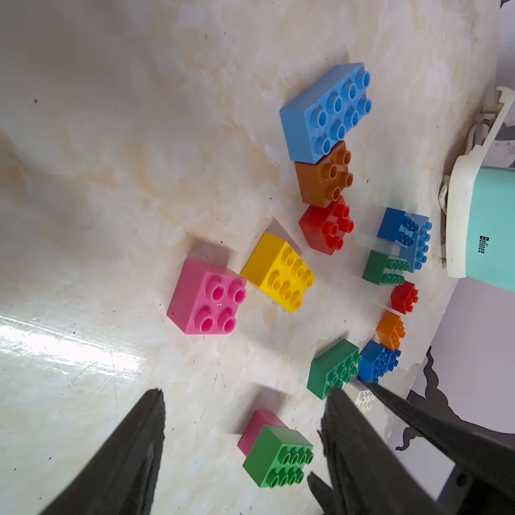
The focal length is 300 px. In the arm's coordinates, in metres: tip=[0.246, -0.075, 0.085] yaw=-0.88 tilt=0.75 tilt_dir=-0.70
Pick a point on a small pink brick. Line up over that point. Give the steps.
Small pink brick: pixel (209, 294)
Spot straight below the gripper: (142, 311)
Gap right in the image ≈ 0.024 m
Gap up in the image ≈ 0.009 m
Image right, in the arm's axes = (cos(yaw), sin(yaw)) = (cos(-0.88), sin(-0.88)) = (0.637, -0.771)
Image up, in the arm's axes = (-sin(yaw), cos(yaw)) = (0.771, 0.637)
Move = gap right * image right + gap up * image up = 0.024 * (0.637, -0.771) + 0.009 * (0.771, 0.637) = (0.022, -0.013) m
Target = tip + move = (0.246, -0.075) + (0.022, -0.013) = (0.268, -0.088) m
Distance to move = sqrt(0.022^2 + (-0.013)^2) = 0.026 m
Lined up before moving (within 0.02 m)? 0.026 >= 0.02, so no
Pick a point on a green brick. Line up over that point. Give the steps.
Green brick: pixel (335, 365)
Spot straight below the gripper: (142, 311)
Gap right in the image ≈ 0.177 m
Gap up in the image ≈ -0.127 m
Image right, in the arm's axes = (cos(yaw), sin(yaw)) = (cos(-0.88), sin(-0.88)) = (0.637, -0.771)
Image up, in the arm's axes = (-sin(yaw), cos(yaw)) = (0.771, 0.637)
Move = gap right * image right + gap up * image up = 0.177 * (0.637, -0.771) + (-0.127) * (0.771, 0.637) = (0.015, -0.217) m
Target = tip + move = (0.246, -0.075) + (0.015, -0.217) = (0.261, -0.292) m
Distance to move = sqrt(0.015^2 + (-0.217)^2) = 0.218 m
Lined up before moving (within 0.02 m)? 0.218 >= 0.02, so no
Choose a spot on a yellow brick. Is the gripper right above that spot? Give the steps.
Yellow brick: pixel (274, 270)
Spot straight below the gripper: (142, 311)
Gap right in the image ≈ 0.075 m
Gap up in the image ≈ 0.003 m
Image right, in the arm's axes = (cos(yaw), sin(yaw)) = (cos(-0.88), sin(-0.88)) = (0.637, -0.771)
Image up, in the arm's axes = (-sin(yaw), cos(yaw)) = (0.771, 0.637)
Move = gap right * image right + gap up * image up = 0.075 * (0.637, -0.771) + 0.003 * (0.771, 0.637) = (0.050, -0.056) m
Target = tip + move = (0.246, -0.075) + (0.050, -0.056) = (0.296, -0.131) m
Distance to move = sqrt(0.050^2 + (-0.056)^2) = 0.075 m
Lined up (within 0.02 m)? 0.075 >= 0.02, so no
